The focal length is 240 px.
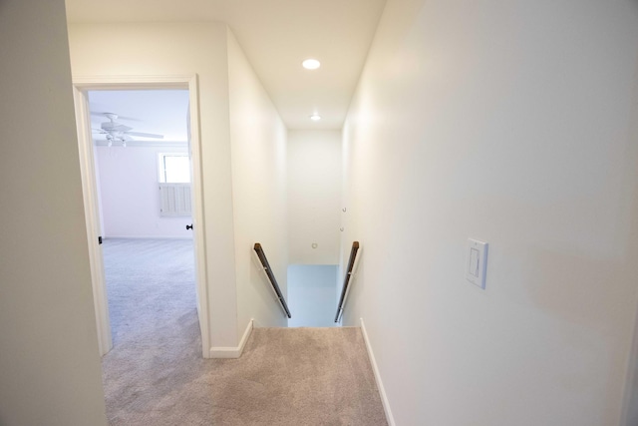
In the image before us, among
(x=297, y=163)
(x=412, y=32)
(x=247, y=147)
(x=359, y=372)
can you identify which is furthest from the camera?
(x=297, y=163)

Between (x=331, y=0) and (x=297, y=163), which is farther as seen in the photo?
(x=297, y=163)

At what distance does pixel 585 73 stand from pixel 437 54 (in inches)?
21.8

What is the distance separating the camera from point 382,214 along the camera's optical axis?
1574 millimetres

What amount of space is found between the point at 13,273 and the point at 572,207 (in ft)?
3.72

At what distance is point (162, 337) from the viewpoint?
2.20 meters

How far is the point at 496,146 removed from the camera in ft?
1.79

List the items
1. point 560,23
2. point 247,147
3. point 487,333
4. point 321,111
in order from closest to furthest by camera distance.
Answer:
point 560,23, point 487,333, point 247,147, point 321,111

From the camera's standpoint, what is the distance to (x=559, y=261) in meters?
0.40

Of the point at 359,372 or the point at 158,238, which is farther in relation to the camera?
the point at 158,238

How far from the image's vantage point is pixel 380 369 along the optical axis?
61.7 inches

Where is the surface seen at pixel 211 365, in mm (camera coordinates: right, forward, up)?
(-820, 1825, -1168)

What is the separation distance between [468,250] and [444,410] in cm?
55

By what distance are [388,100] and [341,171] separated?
3.42 meters

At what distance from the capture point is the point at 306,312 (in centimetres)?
612

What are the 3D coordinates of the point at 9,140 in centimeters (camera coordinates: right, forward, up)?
(-71, 55, 17)

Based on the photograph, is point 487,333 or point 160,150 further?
point 160,150

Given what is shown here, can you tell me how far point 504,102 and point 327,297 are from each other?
20.1 ft

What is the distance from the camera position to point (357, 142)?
2.61 meters

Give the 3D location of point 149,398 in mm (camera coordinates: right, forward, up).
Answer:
(-1103, 1548, -1204)

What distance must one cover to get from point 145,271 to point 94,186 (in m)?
2.83

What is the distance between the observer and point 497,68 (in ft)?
1.77

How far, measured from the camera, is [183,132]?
5441mm
